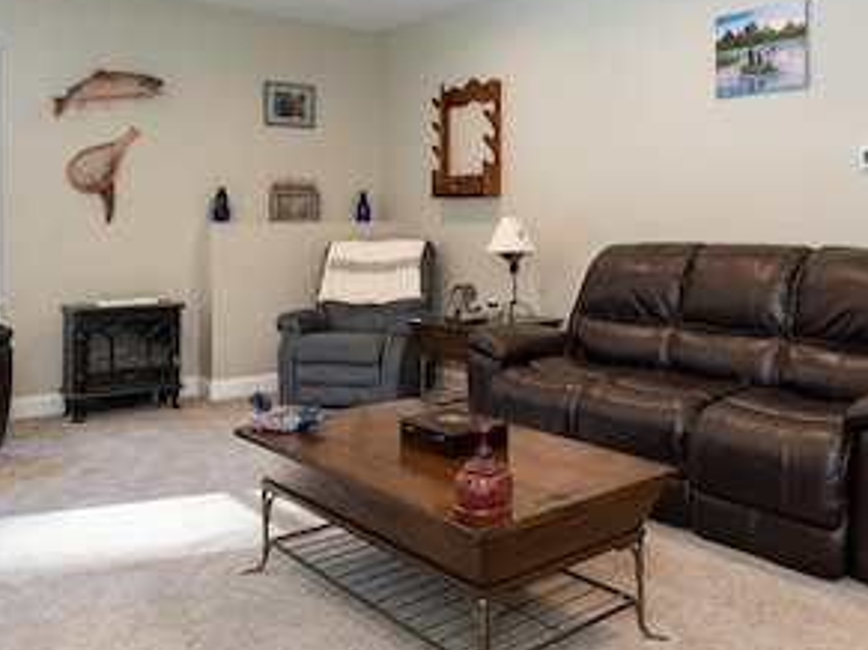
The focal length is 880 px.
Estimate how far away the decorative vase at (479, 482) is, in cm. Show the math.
Endpoints: (483, 436), (483, 518)
Real size: about 19.8 cm
Size in the image = 518 - 436 = 82 px
Depth = focal length * real size / size in the image = 880 * 19.8 / 82 = 212.5 cm
